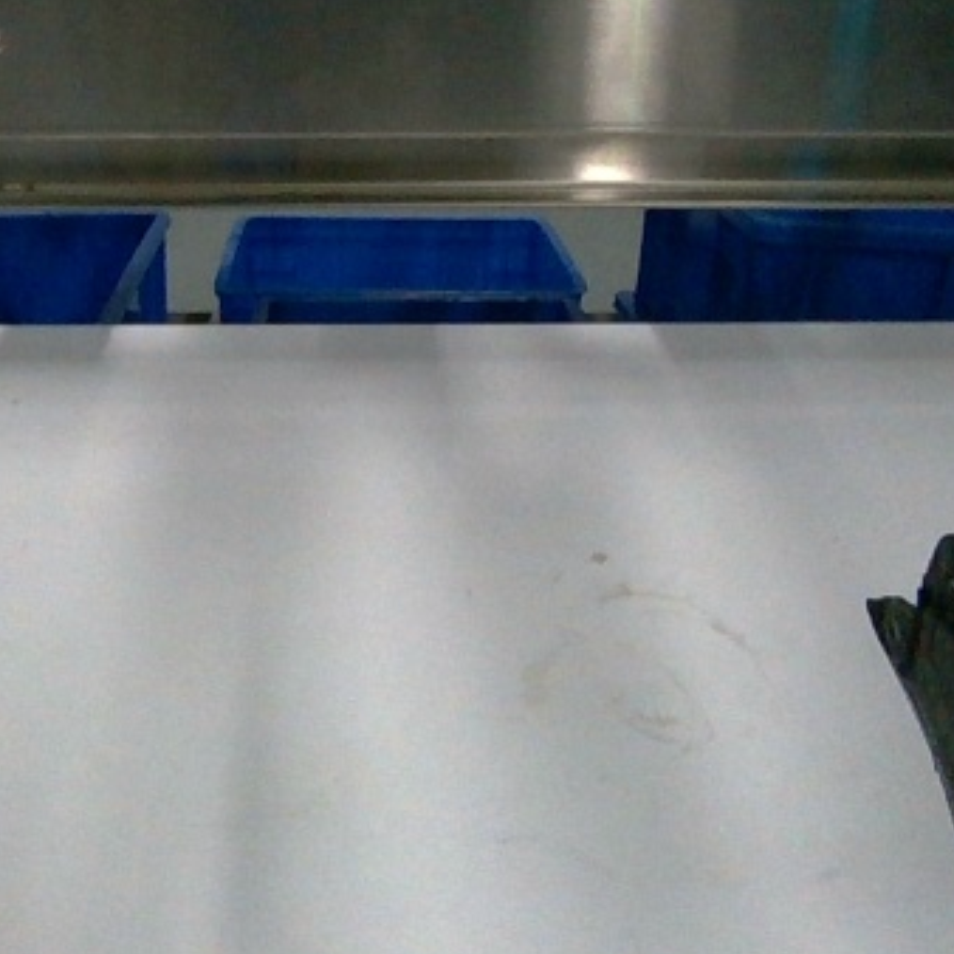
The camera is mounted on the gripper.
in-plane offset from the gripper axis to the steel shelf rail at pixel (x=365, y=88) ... 0.004 m right, 0.084 m down
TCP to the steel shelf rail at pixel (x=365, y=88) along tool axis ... 0.391 m
